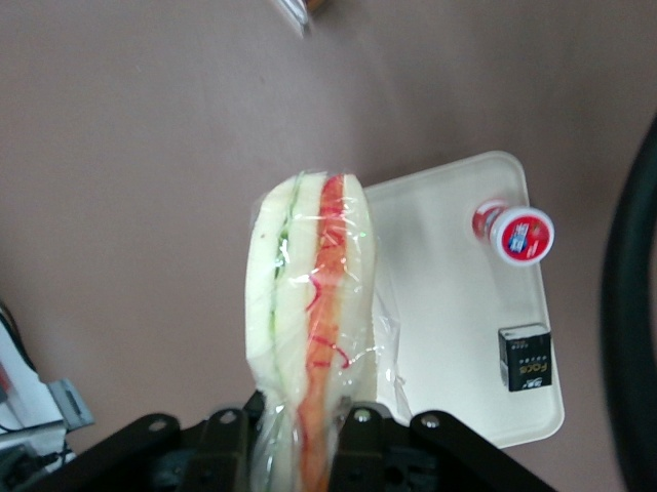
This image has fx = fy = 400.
(1) Tell me the distance between the camera and the sandwich located at 309,318. [metres]
Solution: 0.141 metres.
(2) Next: depth of the point at 511,154 minus depth of the point at 261,241. [metres]
Solution: 0.266 metres.
(3) What's the camera's distance to the point at 525,154? [metres]
Solution: 0.431 metres.
(4) What is the Euclidean distance between the point at 261,241 and the sandwich located at 309,318? [metres]
Solution: 0.042 metres.
(5) Could you estimate how far the point at 305,343 is from the camera? [metres]
Solution: 0.136 metres.
(6) Of the point at 461,224 and the point at 320,332, which has the smaller depth?
Solution: The point at 320,332.
(7) What's the depth of the point at 233,77 in this frame? [metres]
Solution: 0.417 metres.
(8) How far apart are the point at 525,154 and the point at 233,77 in real space, point to point? [metres]
Solution: 0.326 metres.
